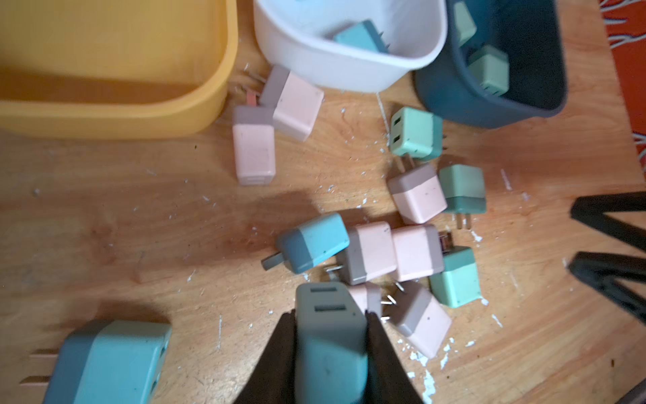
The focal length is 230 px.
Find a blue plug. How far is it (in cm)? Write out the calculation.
Position in the image: (328, 354)
Opposite edges: (297, 342), (366, 342)
Size in pixels = 366 - 297 = 69 px
True size ~ 2.3 cm
Depth = focal length * true size / size in pixels = 230 * 2.3 / 69 = 7.7 cm
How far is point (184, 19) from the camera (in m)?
0.18
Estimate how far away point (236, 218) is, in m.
0.18
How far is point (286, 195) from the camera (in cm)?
19.2
